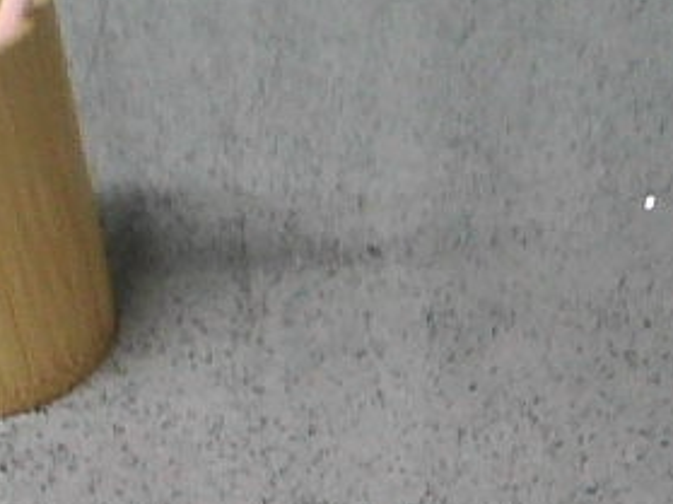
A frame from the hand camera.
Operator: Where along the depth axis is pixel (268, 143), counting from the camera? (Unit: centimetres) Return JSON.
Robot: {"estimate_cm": 48.8}
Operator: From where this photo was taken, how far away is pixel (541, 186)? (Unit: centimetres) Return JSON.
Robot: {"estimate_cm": 46.4}
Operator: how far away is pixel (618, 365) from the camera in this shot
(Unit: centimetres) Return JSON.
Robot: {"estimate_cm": 39.4}
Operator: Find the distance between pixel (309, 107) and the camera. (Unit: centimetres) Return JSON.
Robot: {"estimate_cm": 50.6}
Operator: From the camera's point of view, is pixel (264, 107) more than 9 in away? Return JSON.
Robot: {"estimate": true}
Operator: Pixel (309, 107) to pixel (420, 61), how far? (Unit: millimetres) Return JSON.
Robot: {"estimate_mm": 59}
